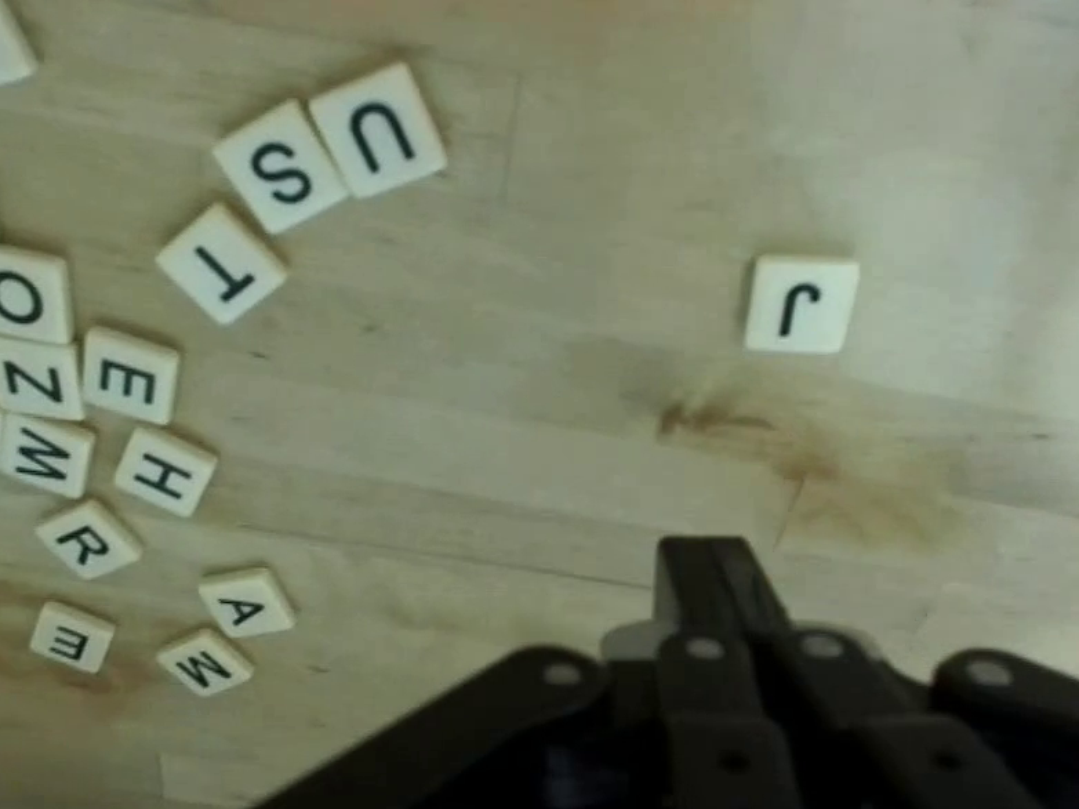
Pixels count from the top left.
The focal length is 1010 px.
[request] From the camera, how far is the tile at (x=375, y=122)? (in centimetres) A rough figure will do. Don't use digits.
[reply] eighteen centimetres
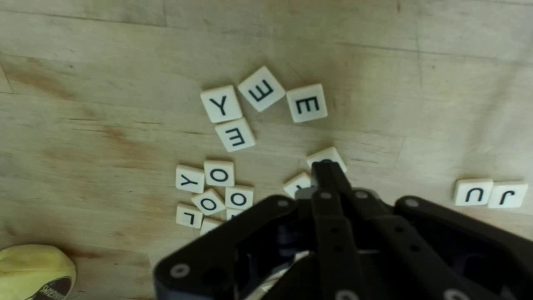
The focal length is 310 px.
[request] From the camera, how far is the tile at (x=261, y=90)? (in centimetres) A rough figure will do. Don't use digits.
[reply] sixteen centimetres
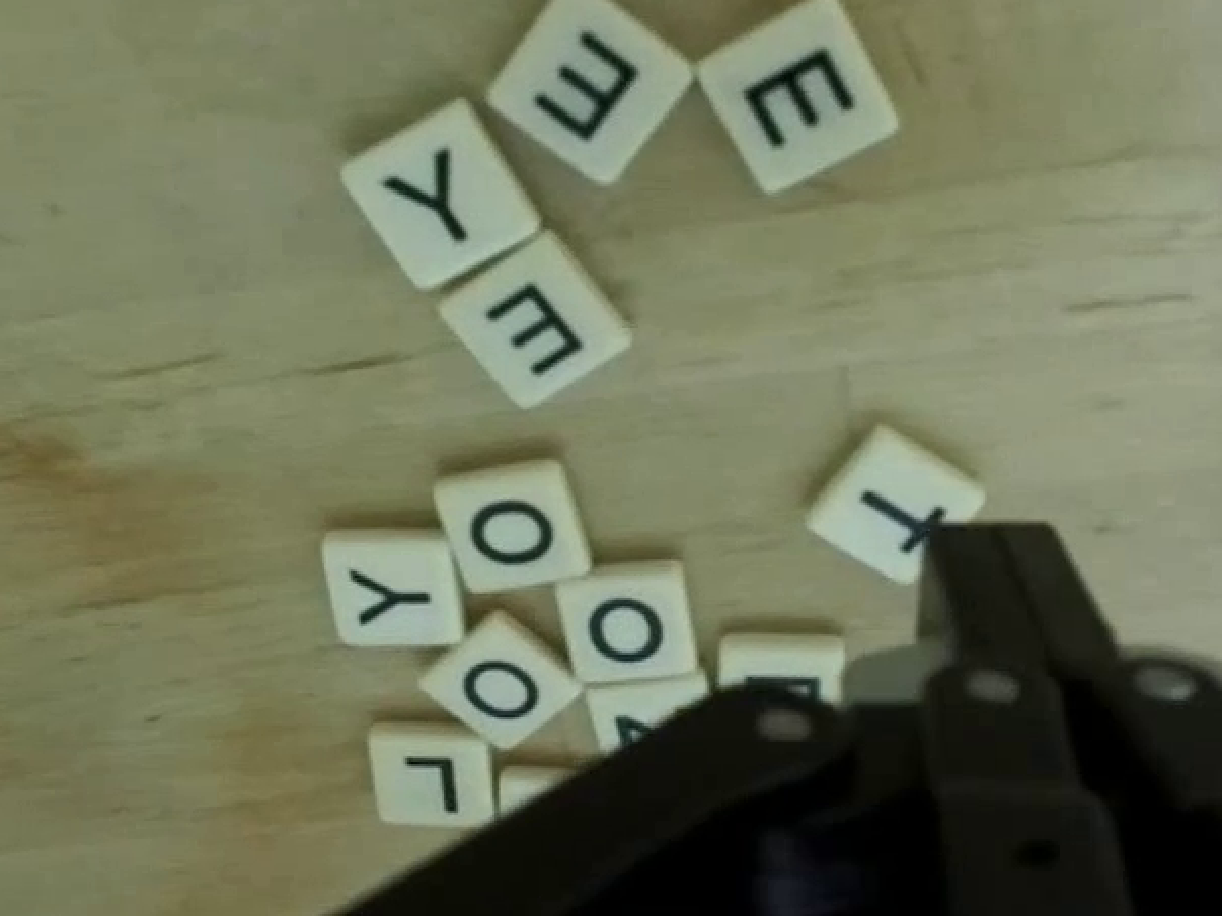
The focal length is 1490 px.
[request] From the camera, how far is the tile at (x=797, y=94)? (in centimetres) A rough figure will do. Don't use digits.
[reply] eighteen centimetres
